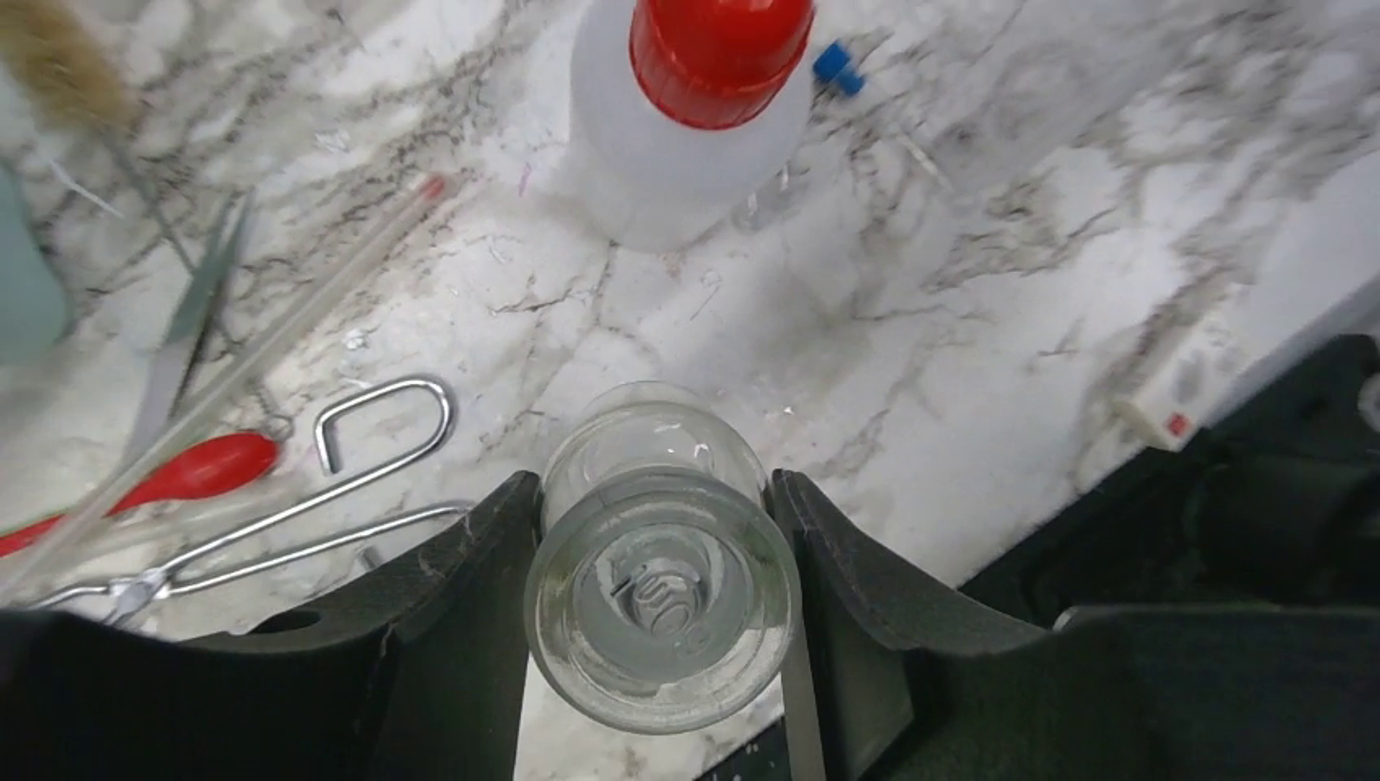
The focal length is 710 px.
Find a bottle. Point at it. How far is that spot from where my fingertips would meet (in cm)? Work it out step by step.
Where the fingertips would meet: pixel (661, 488), depth ≈ 14.9 cm
Bottle: pixel (687, 80), depth ≈ 13.2 cm
Forward = object depth − fingertip depth = 13.2 − 14.9 = -1.7 cm
Right of the fingertips ≈ 0.6 cm
Down from the fingertips ≈ -7.8 cm
Straight-line distance = √(forward² + right² + down²) = √((-1.7)² + 0.6² + (-7.8)²) = 8.0 cm
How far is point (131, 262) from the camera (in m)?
0.234
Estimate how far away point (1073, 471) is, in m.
0.301
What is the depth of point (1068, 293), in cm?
29.4
